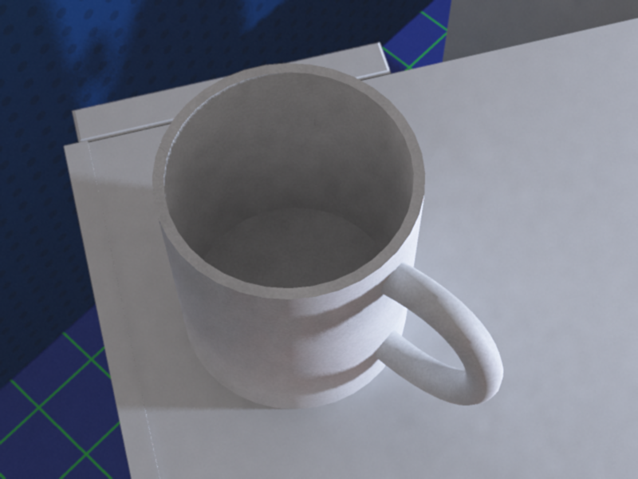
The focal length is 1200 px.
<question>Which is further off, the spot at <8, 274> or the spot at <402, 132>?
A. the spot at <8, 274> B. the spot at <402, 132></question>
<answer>A</answer>
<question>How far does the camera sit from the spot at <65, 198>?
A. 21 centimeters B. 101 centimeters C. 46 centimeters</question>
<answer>B</answer>
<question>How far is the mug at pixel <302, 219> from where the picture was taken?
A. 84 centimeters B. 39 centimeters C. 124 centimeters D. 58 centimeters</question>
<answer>B</answer>
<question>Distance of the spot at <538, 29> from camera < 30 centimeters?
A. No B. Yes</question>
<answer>A</answer>
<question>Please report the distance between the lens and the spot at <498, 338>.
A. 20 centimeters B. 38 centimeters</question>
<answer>B</answer>
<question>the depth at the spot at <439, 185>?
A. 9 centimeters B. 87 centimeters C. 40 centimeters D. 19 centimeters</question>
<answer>C</answer>
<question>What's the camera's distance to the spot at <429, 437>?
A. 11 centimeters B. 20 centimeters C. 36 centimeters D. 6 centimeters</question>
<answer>C</answer>
